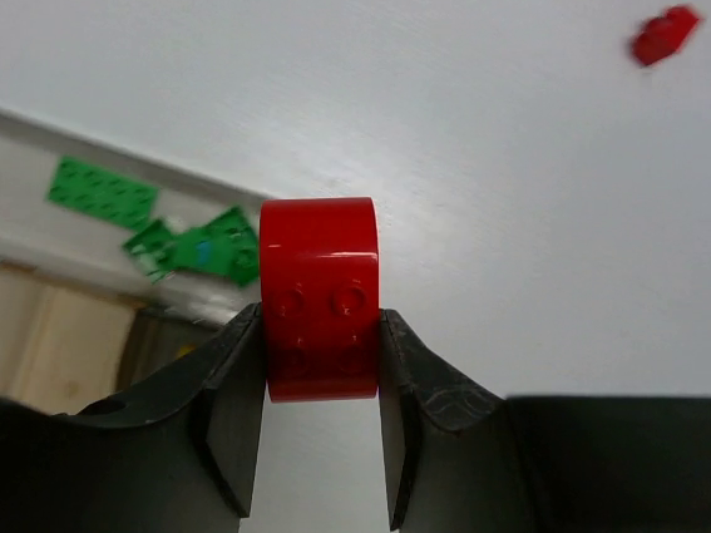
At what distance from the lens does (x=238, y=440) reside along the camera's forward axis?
103 millimetres

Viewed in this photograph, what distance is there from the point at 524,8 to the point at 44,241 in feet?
1.24

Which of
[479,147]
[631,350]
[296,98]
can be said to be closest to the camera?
[296,98]

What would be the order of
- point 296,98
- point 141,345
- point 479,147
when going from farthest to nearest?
point 479,147 > point 296,98 > point 141,345

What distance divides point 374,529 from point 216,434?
1.068 feet

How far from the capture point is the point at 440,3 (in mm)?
354

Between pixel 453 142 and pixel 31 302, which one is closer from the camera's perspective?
pixel 31 302

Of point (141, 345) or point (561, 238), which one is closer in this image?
point (141, 345)

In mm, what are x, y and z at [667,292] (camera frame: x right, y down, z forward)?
(248, 21, 394)

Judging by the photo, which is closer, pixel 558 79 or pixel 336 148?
pixel 336 148

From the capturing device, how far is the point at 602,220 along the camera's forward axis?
1.254 feet

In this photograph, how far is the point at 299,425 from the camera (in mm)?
351

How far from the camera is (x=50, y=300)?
12.50 inches

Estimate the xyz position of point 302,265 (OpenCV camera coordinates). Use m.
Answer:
(-0.014, 0.000, 0.129)

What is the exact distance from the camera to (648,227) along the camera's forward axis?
0.39 meters

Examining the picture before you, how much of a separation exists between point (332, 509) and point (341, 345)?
0.27 metres

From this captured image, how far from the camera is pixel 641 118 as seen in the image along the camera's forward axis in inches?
15.11

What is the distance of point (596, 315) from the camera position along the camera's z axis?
1.262 feet

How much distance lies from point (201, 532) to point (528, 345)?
33.7cm

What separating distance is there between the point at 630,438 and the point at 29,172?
37.0cm

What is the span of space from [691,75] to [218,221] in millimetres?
379

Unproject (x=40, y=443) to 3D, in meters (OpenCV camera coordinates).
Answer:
(-0.027, 0.015, 0.042)

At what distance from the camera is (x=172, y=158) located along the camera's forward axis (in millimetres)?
328
